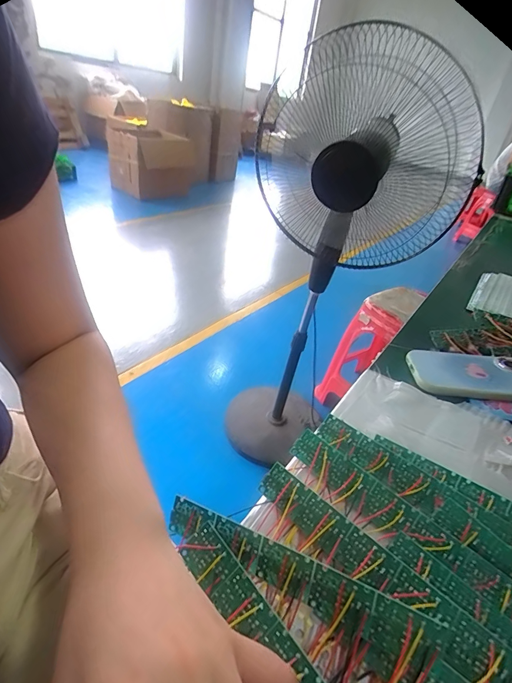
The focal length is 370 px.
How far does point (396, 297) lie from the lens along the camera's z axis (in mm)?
1318

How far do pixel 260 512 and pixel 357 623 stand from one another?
0.10 metres

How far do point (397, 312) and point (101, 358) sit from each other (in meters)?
1.05

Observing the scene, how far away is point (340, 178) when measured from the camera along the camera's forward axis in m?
0.74

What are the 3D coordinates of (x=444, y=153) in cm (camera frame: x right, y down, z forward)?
(30.9, -30.8, 60.8)

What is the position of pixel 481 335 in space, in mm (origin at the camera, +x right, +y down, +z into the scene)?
(318, -9, 520)

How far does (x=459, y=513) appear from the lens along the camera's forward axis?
0.838 ft

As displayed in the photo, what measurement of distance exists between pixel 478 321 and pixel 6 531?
0.60 metres

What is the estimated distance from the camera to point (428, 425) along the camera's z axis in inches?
14.61

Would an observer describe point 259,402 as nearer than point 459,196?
No

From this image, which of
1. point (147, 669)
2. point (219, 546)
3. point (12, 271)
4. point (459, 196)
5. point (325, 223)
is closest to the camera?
point (147, 669)

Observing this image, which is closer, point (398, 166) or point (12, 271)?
point (12, 271)

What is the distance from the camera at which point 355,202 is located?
701 mm

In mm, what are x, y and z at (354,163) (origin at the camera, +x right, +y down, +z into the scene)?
(185, -334, 695)

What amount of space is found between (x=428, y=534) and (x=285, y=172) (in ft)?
2.27

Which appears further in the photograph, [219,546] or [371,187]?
[371,187]

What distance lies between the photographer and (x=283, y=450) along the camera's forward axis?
3.983 feet

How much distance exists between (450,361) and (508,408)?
3.27 inches

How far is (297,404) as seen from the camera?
54.72 inches

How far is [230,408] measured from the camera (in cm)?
144.7

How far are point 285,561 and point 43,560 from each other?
261 mm

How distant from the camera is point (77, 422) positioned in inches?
10.64

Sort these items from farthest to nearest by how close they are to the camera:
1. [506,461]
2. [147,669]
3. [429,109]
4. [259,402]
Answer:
[259,402]
[429,109]
[506,461]
[147,669]
